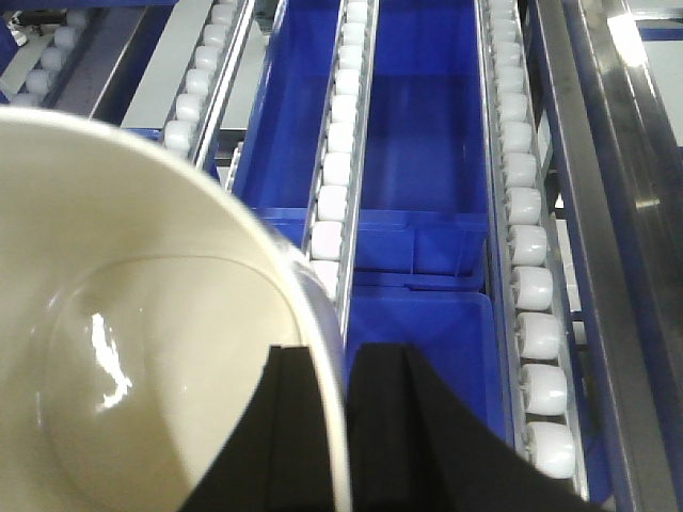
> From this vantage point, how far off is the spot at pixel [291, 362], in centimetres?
roughly 10.3 cm
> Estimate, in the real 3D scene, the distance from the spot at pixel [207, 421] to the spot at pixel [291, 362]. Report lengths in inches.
roughly 3.1 in
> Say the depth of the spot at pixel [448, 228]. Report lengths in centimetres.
roughly 68.1 cm
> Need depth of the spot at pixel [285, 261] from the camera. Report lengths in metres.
roughly 0.115 m
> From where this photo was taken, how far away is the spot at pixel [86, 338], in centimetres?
roughly 17.2 cm
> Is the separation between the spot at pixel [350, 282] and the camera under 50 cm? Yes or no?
yes
